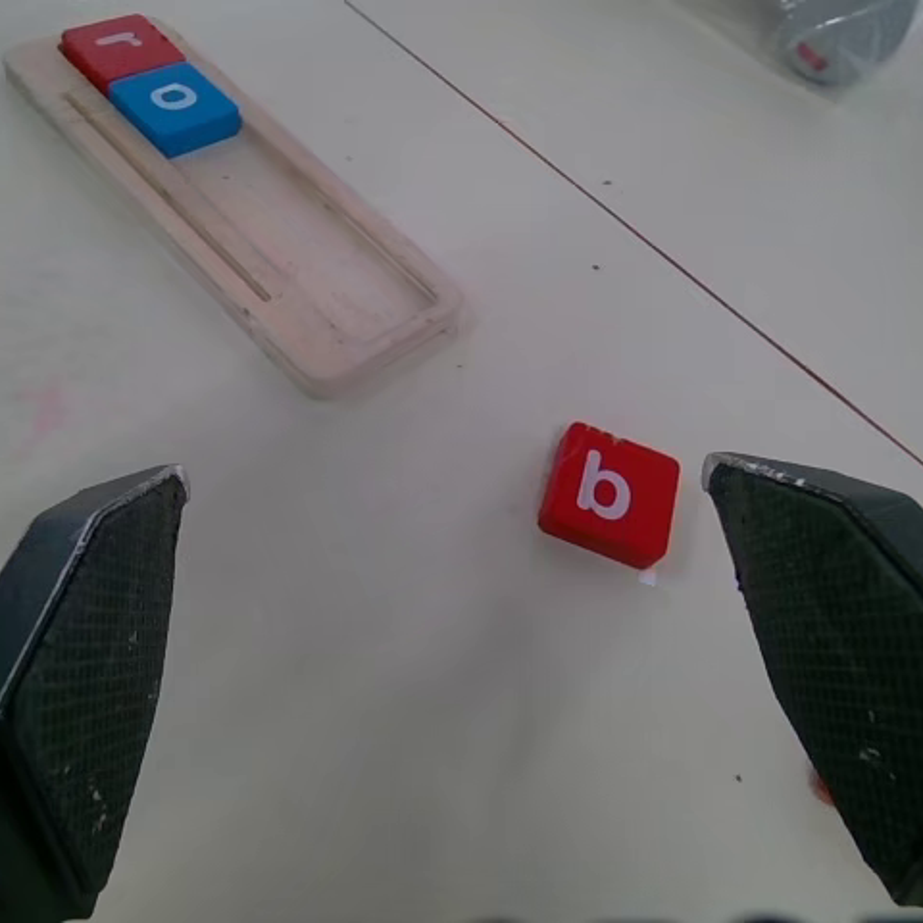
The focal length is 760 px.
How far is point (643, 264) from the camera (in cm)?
24.8
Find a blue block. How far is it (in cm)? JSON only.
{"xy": [172, 104], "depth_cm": 24.0}
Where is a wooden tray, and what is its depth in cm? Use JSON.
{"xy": [304, 264], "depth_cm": 22.3}
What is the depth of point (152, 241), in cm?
21.9
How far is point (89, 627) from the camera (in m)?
0.07
